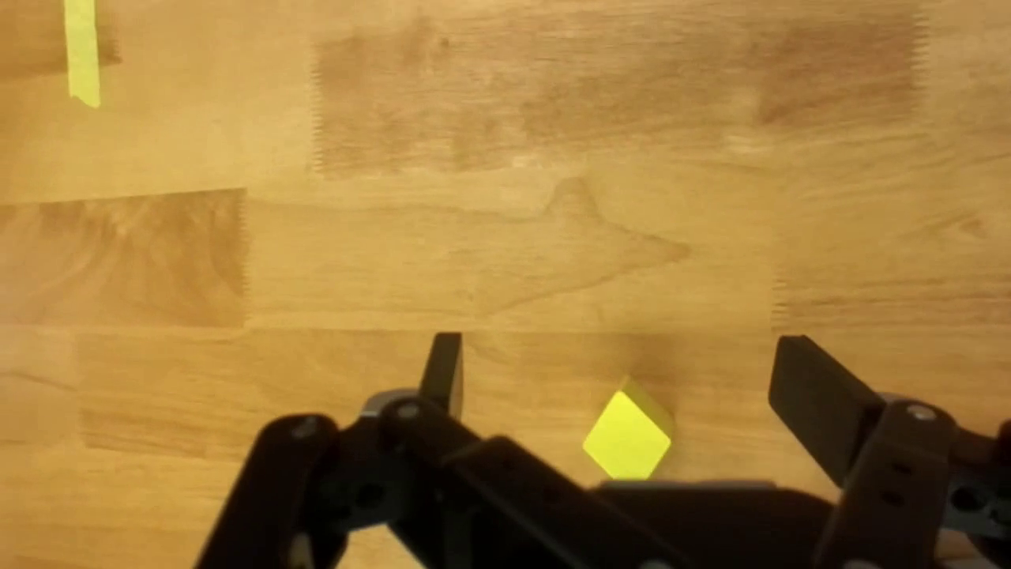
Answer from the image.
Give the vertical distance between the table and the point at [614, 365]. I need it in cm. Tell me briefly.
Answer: The point at [614, 365] is 0.0 centimetres above the table.
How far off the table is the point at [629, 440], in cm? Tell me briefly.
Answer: Relative to the table, the height of the point at [629, 440] is 3.4 centimetres.
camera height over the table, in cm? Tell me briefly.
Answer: The lens's height over the table is 26.3 centimetres.
